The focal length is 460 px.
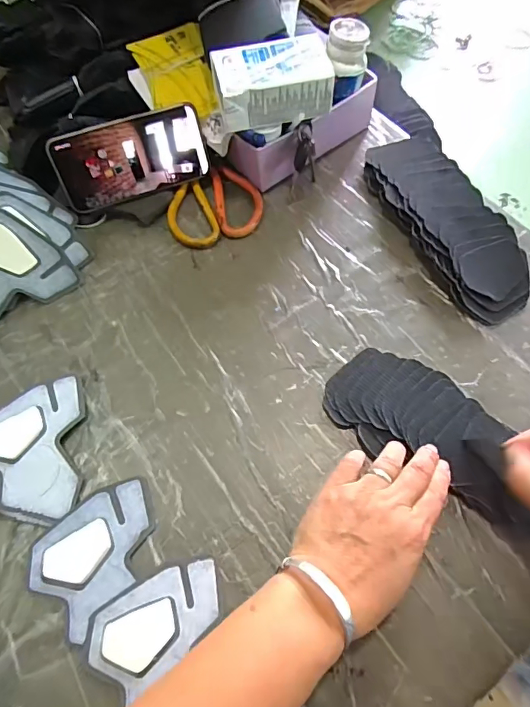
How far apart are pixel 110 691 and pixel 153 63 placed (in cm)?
59.8

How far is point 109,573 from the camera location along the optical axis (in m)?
0.354

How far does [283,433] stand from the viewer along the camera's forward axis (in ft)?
1.314

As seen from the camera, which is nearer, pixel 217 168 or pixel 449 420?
pixel 449 420

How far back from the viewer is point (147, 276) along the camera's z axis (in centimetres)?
48.8

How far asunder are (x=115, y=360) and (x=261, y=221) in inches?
8.44

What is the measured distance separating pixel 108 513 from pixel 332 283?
29.6 cm

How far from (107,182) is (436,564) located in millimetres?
480

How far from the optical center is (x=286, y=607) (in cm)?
26.6

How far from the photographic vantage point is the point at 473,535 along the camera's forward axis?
0.353 metres

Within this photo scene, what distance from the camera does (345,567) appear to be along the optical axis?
28.2cm

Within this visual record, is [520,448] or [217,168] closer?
[520,448]

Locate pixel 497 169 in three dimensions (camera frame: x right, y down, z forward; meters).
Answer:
(0.292, -0.231, 0.575)

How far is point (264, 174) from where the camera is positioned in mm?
497

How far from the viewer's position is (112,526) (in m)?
0.369

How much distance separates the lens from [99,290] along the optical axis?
1.571ft

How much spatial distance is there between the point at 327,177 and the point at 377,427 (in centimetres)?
29.8

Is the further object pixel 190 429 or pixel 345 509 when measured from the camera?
pixel 190 429

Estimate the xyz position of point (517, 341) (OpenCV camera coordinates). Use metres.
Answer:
(0.234, -0.011, 0.424)

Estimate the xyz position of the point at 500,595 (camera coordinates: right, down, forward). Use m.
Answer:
(0.172, 0.178, 0.335)

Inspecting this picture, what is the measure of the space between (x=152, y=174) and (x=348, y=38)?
24.0cm

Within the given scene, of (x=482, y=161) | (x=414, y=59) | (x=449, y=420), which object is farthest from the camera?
(x=414, y=59)

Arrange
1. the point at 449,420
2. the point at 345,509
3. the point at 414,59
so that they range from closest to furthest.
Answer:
the point at 345,509 → the point at 449,420 → the point at 414,59
